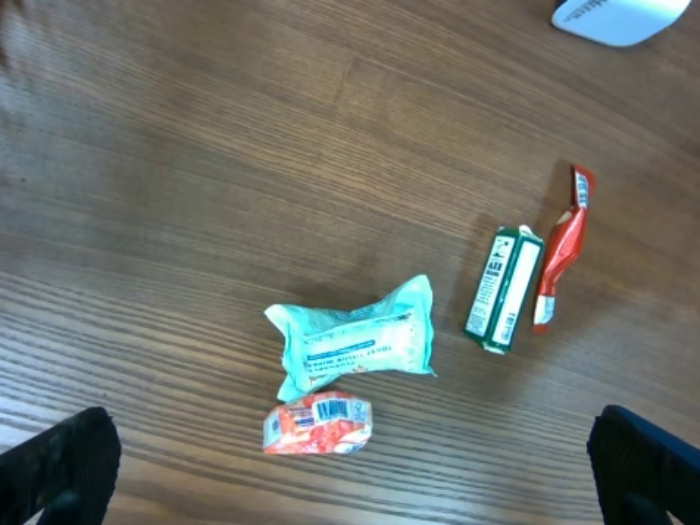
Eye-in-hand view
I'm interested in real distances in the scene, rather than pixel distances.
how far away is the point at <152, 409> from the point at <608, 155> Measured in 3D, the distance from the point at <608, 155> to the point at <152, 409> is 0.433 meters.
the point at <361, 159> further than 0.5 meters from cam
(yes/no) No.
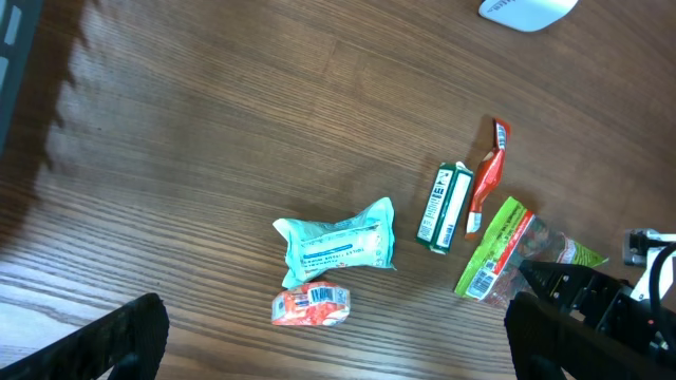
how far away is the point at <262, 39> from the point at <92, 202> Measured in 3D, the distance from the point at <92, 202> to the point at <262, 39> is 0.219 meters.
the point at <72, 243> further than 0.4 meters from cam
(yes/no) No.
